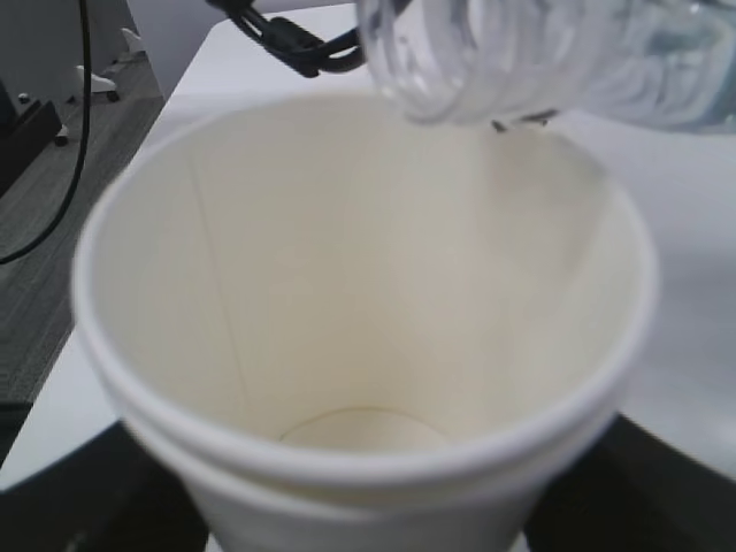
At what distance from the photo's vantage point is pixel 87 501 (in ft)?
0.22

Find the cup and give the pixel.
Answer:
(368, 346)

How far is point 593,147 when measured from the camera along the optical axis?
364mm

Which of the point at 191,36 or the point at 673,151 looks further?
the point at 191,36

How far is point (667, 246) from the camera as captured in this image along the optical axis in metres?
0.28

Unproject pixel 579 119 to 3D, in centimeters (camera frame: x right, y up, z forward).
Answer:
(14.6, 9.5, 39.7)

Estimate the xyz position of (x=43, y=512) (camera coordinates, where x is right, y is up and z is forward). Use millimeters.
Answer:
(-37, -29, 65)

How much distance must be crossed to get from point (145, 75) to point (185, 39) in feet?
6.88

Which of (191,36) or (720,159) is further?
(191,36)

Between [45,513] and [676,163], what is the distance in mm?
360

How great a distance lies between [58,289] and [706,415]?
1.51 meters

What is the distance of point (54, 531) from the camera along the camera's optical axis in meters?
0.06

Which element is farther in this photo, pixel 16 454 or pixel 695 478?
pixel 16 454

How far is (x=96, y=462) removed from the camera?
0.241 ft

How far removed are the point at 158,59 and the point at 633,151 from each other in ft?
1.95

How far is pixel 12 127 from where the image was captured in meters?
0.41

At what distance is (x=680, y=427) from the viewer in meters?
0.21

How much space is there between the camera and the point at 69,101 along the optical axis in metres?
2.29
